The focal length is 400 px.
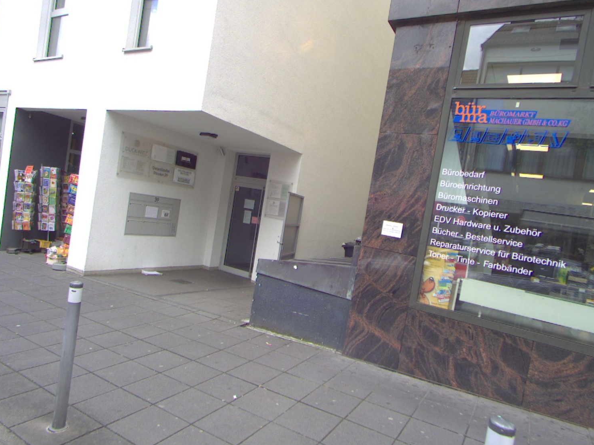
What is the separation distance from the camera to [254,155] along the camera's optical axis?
9.49m

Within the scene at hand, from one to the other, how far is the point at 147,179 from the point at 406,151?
5.62 meters

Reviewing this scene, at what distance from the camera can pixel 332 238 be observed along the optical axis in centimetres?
1043

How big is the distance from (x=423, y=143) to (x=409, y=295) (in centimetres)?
150

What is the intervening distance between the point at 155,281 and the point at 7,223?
4.09m

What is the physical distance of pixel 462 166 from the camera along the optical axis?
13.8ft

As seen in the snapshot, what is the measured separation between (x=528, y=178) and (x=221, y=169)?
9.07 metres

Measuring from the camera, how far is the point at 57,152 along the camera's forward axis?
9424 mm

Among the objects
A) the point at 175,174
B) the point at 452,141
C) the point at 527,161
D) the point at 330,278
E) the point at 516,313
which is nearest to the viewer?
the point at 516,313

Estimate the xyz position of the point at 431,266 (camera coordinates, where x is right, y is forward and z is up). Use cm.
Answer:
(138, 411, -44)

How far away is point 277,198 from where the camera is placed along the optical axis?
8.72 metres

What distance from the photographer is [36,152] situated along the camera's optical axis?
9.04 metres

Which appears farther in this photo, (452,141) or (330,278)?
(330,278)

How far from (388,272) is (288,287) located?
1311mm

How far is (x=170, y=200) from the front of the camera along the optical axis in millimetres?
8499

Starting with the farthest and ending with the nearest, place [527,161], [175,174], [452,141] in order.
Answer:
[527,161] → [175,174] → [452,141]

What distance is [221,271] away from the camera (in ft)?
31.8

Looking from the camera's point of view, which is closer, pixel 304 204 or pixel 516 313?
pixel 516 313

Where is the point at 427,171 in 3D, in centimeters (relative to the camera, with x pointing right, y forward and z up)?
(132, 405, 49)

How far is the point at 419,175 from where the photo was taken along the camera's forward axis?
4.11 m

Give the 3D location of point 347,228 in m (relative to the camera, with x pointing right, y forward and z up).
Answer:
(1.40, 11.13, -0.18)

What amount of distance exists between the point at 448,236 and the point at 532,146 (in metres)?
1.05
